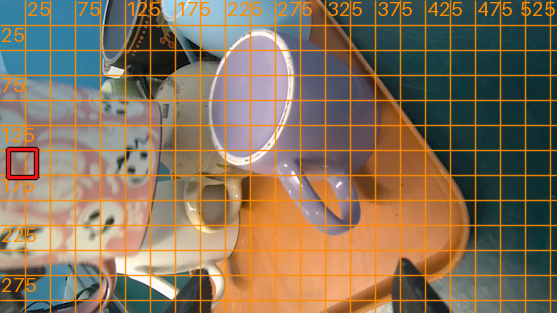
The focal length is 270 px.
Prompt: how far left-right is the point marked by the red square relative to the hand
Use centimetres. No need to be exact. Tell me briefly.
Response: 11cm left or so.

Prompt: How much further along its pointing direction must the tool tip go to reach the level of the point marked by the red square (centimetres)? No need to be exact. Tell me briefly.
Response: Estimated 4cm.

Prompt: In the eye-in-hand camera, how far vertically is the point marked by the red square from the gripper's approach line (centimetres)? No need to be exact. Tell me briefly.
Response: Around 2cm up, I think.

